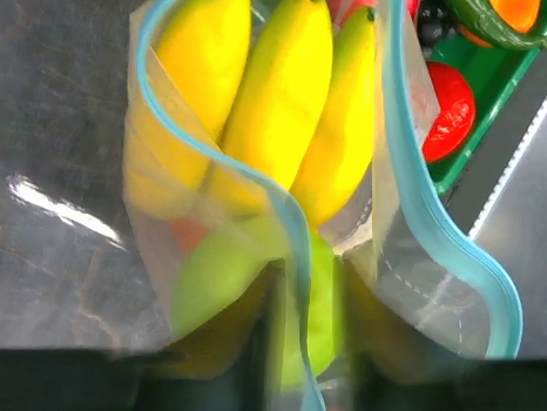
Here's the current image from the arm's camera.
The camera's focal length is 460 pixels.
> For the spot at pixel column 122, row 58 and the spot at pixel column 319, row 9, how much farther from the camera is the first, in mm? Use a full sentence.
The distance from the camera to the spot at pixel column 122, row 58 exceeds that to the spot at pixel column 319, row 9 by 157 mm.
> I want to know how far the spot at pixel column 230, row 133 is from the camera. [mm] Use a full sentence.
In camera coordinates, the spot at pixel column 230, row 133 has a depth of 173 mm.
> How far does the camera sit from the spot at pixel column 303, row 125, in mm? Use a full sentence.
From the lens, the spot at pixel column 303, row 125 is about 170 mm away.
